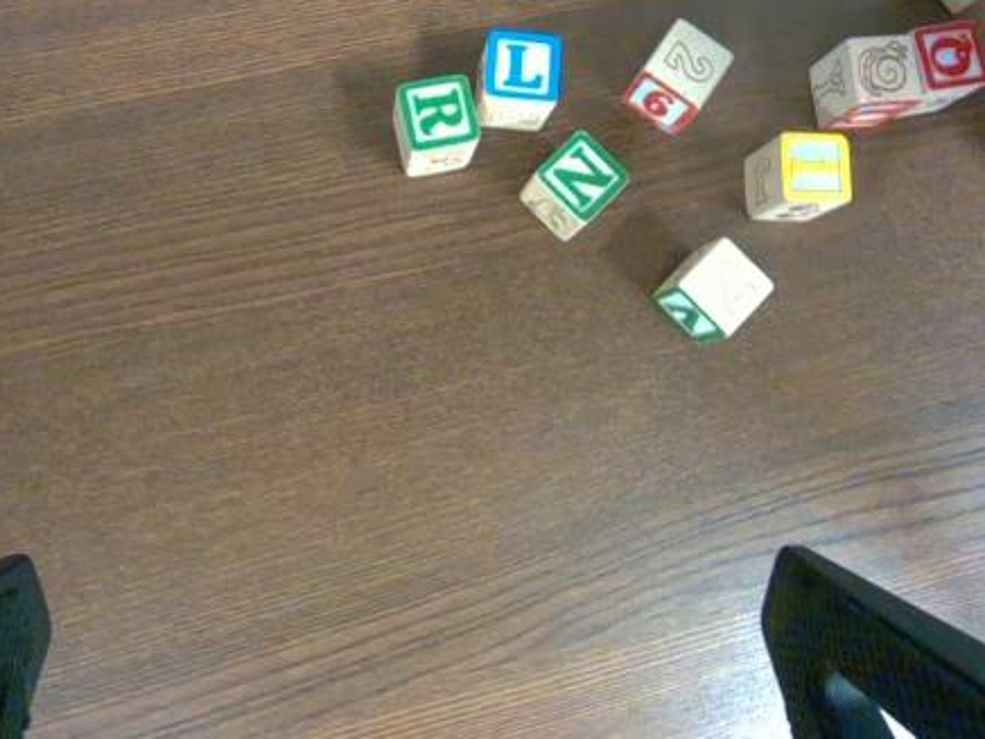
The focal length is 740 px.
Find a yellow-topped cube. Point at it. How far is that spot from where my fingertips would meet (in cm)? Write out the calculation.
Where the fingertips would meet: pixel (402, 593), depth ≈ 9.5 cm
Yellow-topped cube: pixel (798, 166), depth ≈ 31.1 cm
Ahead = object depth - fingertip depth = 31.1 - 9.5 = 21.6 cm
Right of the fingertips ≈ 16.7 cm
Down from the fingertips ≈ -10.5 cm
Straight-line distance = √(ahead² + right² + down²) = √(21.6² + 16.7² + (-10.5)²) = 29.3 cm
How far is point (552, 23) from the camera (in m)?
0.347
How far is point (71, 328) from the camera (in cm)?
31.2
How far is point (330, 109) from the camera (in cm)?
33.4
